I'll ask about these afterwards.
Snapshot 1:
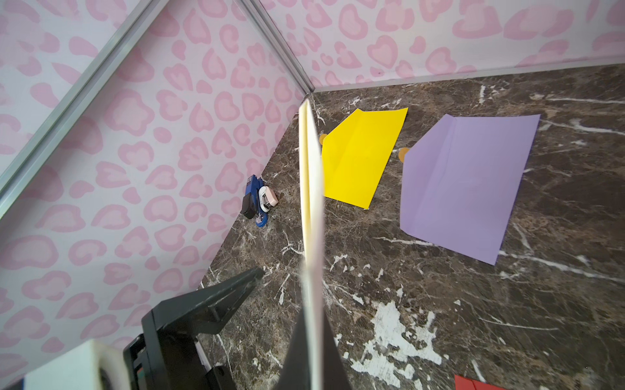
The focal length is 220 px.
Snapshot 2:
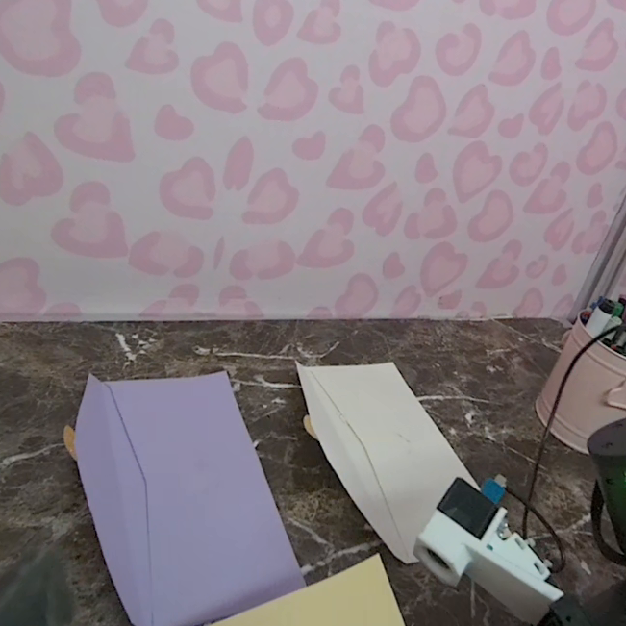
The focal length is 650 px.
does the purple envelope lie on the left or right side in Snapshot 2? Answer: left
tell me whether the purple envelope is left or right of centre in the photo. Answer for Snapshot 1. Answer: right
